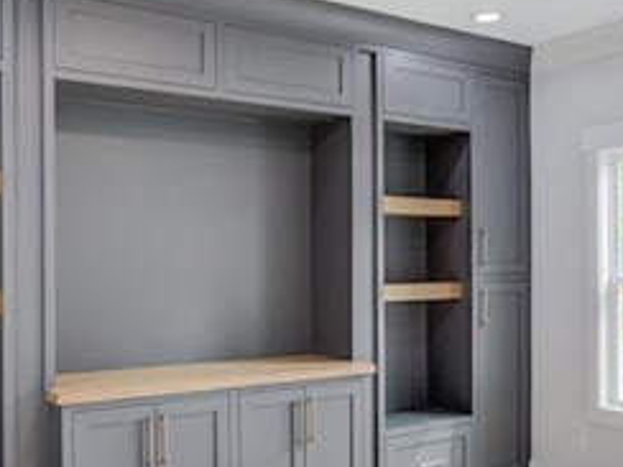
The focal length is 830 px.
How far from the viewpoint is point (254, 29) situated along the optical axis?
153 inches

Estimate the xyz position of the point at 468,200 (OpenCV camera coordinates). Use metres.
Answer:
(0.90, -0.18, 4.66)

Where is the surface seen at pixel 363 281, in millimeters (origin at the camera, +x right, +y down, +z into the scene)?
(276, 254, 4248)

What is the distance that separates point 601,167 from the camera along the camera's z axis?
4.51 metres

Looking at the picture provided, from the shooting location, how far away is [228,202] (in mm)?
4284

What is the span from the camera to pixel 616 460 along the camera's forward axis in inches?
172

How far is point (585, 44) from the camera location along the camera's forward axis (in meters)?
4.52

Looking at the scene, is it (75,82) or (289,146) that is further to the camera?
(289,146)

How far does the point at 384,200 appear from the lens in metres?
4.36

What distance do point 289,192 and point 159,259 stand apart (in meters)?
0.82

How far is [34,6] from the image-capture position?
3331 millimetres

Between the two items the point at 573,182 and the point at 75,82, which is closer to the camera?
the point at 75,82

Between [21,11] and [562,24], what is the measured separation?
2.66 metres

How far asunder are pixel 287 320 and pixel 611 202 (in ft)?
6.24

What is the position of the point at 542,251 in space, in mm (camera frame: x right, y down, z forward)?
(1368, 110, 4822)

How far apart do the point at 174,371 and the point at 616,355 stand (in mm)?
2387

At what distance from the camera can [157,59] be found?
11.9 ft

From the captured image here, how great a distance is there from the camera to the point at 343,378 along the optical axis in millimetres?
3973

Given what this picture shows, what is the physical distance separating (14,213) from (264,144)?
1508 mm

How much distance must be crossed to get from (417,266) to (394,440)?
1118 millimetres

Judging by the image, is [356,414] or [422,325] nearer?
[356,414]
